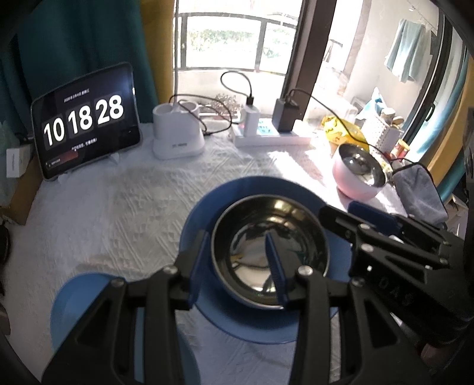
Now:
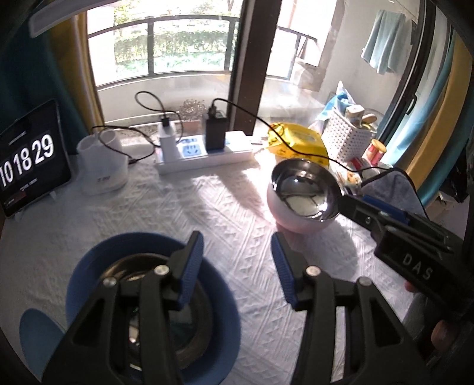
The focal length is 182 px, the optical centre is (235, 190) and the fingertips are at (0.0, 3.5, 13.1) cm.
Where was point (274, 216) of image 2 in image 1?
[340, 185]
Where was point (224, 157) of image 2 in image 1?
[291, 138]
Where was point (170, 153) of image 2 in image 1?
[252, 128]
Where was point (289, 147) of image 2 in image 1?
[342, 136]
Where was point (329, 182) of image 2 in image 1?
[375, 164]
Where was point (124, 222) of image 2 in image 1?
[210, 183]
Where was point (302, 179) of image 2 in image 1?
[356, 161]
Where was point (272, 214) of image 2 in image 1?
[337, 183]
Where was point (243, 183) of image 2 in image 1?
[308, 161]
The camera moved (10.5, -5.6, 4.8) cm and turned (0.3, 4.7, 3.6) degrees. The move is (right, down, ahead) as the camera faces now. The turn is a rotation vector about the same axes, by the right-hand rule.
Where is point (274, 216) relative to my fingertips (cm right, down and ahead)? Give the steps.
In image 1: (340, 185)
Lens distortion: too large to triangulate
Depth by eye ~ 24.5 cm
Right of the camera ~ 5.4 cm
Down from the camera ~ 3.6 cm
From the fingertips = (right, down, depth) - fingertips = (5.4, 3.6, 24.5) - (0.0, 3.5, 13.1) = (5.4, 0.1, 11.4) cm
Would the fingertips close on that exact spot? no
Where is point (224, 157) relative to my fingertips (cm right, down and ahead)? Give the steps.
In image 1: (291, 138)
Lens distortion: too large to triangulate
Depth by eye ~ 33.3 cm
Right of the camera ~ -2.0 cm
Down from the camera ~ -6.3 cm
From the fingertips = (right, down, depth) - fingertips = (-2.0, -6.3, 33.3) - (0.0, 3.5, 13.1) = (-2.0, -9.8, 20.2) cm
Would the fingertips close on that exact spot? no
